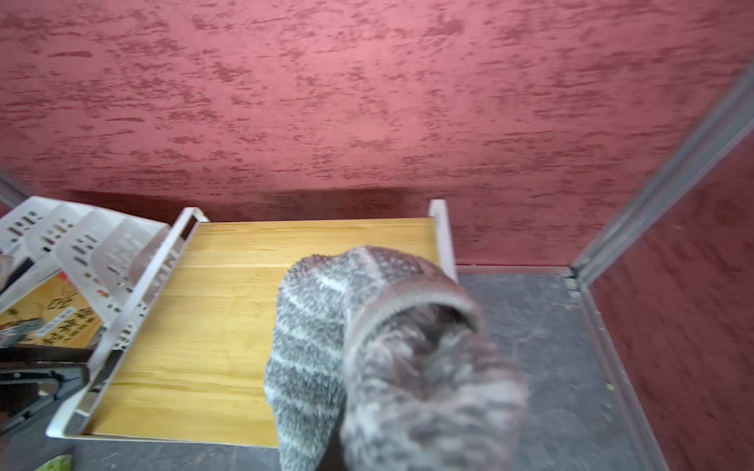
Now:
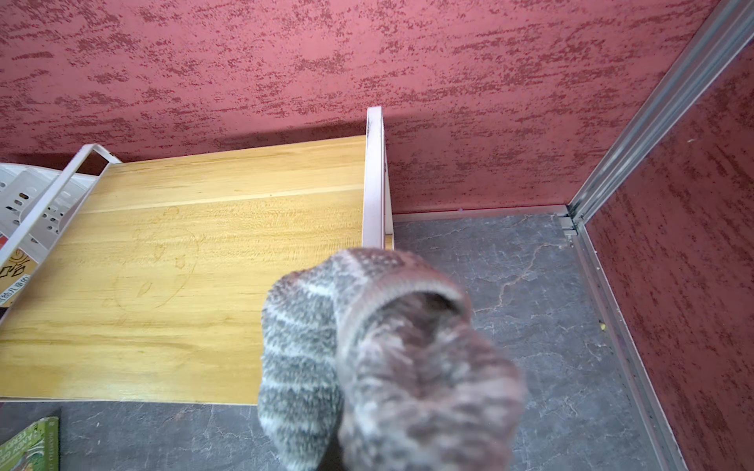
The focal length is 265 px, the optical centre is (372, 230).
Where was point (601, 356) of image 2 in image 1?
[611, 417]
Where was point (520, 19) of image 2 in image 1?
[539, 126]
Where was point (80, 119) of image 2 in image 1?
[146, 168]
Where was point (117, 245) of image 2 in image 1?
[215, 300]
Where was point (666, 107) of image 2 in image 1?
[656, 198]
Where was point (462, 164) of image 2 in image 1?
[480, 227]
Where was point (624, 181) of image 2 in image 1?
[621, 252]
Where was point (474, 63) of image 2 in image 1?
[499, 153]
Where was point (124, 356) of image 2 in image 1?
[237, 405]
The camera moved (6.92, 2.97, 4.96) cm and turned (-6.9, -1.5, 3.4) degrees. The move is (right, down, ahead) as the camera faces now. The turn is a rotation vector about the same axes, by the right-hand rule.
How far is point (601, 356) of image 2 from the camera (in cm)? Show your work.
In image 1: (611, 417)
Lens distortion: small, but non-square pixels can throw off triangulation
Estimated depth ≈ 41.1 cm
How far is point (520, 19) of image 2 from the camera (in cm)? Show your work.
In image 1: (539, 126)
Lens distortion: small, but non-square pixels can throw off triangulation
Estimated depth ≈ 30.3 cm
